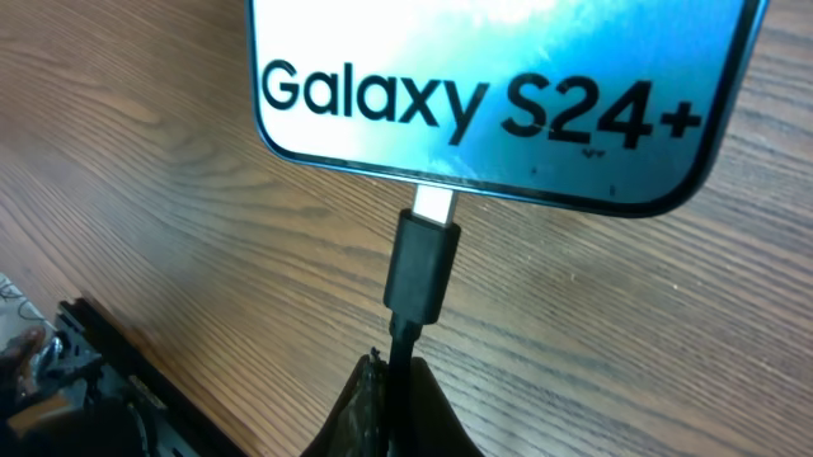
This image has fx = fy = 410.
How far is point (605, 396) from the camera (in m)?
0.20
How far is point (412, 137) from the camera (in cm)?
6.8
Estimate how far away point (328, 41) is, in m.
0.07
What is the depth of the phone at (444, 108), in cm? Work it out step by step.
Actual size ≈ 7.4 cm
Edge pixels: (255, 108), (731, 108)
Size in pixels = 731 − 255 = 476 px
Depth = focal length × actual size ÷ size in pixels = 410 × 7.4 ÷ 476 = 6.4 cm
